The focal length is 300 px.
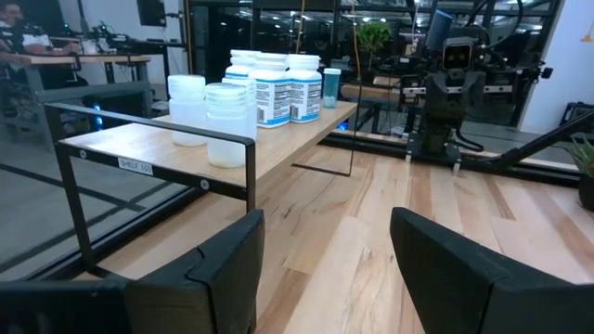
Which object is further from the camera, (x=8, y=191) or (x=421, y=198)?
(x=8, y=191)

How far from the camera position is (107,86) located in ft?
10.89

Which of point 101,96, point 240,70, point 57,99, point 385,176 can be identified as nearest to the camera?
point 240,70

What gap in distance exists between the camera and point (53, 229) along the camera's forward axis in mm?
1917

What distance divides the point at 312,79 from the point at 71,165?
0.891ft

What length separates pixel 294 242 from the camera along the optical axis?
0.40 m

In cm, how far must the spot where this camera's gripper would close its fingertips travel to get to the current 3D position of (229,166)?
15.1

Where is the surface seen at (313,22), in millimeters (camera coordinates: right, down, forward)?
(167, -1840, 3727)

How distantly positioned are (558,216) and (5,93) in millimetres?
4587

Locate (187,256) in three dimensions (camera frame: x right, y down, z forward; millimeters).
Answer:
(-26, 20, 69)

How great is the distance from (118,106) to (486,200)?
384.5 centimetres

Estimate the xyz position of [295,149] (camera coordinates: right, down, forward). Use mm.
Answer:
(-4, -20, 294)

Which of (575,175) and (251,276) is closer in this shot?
(251,276)

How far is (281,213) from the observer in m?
0.46

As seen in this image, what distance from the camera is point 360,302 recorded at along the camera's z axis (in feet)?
1.01

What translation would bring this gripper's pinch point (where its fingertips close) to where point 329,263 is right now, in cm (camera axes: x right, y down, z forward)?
(2.6, 9.3, 25.3)

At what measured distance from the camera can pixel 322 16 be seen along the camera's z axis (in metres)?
3.66

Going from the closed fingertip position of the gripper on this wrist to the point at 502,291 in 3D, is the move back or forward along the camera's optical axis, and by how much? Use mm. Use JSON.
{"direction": "back", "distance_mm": 55}

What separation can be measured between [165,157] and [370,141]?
0.62m

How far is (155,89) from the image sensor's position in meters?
3.88

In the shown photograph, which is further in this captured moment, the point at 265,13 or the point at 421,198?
the point at 265,13

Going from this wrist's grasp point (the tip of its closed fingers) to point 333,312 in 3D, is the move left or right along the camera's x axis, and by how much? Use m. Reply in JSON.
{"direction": "right", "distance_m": 0.023}

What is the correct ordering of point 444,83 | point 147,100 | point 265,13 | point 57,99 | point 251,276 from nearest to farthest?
point 251,276 → point 444,83 → point 57,99 → point 147,100 → point 265,13

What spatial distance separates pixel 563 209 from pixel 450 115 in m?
0.26

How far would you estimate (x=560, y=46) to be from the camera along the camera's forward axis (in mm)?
3987

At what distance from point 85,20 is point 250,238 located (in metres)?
4.61

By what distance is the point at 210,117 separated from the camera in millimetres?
228
